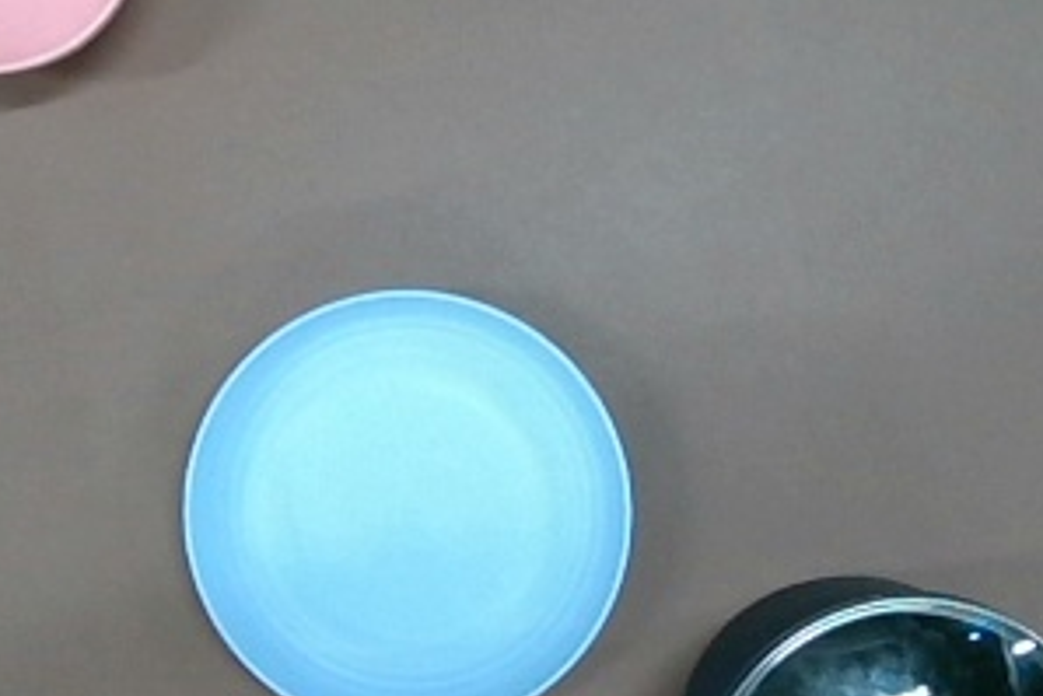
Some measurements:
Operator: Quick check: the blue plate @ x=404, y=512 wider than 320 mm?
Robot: no
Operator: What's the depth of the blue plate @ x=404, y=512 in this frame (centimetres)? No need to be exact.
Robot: Measured from the camera, the blue plate @ x=404, y=512 is 63 cm away.
